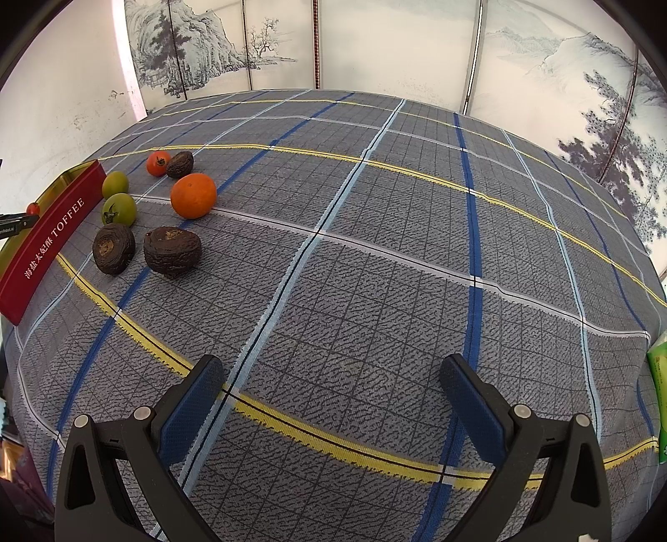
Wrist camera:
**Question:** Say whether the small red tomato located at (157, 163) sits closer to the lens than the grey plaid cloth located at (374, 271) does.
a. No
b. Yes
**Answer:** a

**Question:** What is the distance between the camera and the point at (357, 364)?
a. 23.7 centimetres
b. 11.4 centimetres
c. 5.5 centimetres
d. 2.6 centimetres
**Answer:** b

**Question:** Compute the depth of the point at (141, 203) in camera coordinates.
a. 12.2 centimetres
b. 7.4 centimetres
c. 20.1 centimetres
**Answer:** c

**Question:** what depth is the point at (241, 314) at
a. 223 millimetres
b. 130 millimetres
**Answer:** b

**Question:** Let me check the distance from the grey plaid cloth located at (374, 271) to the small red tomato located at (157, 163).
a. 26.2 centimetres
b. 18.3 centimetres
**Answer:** a

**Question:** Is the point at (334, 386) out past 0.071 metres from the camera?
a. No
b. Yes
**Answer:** b

